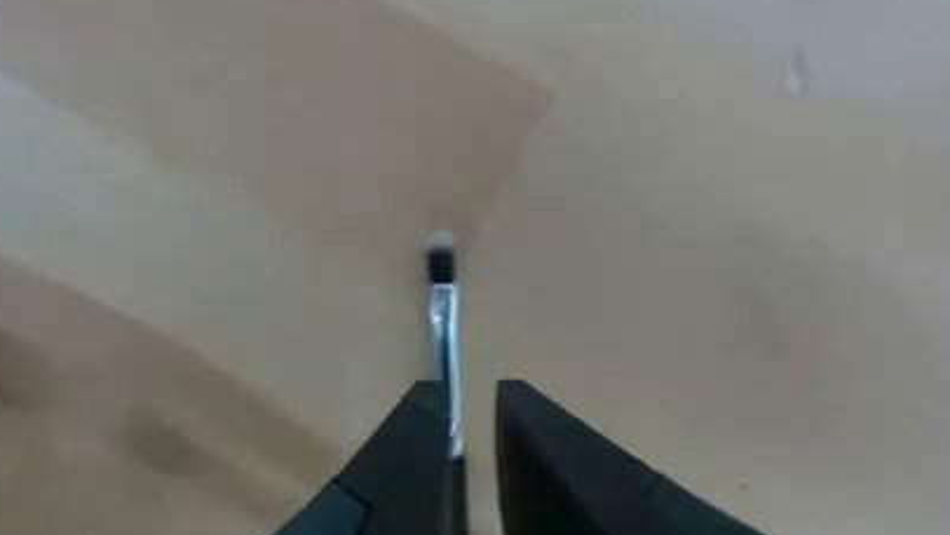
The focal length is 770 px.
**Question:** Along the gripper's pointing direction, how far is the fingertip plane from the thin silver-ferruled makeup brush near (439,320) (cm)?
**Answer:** Along where the gripper points, the separation between its tips and the thin silver-ferruled makeup brush near (439,320) is 3.0 cm.

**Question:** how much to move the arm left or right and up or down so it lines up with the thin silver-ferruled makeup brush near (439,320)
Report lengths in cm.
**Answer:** Lining up the fingers on the thin silver-ferruled makeup brush near (439,320) means moving them 0.5 cm left and 0.2 cm up.

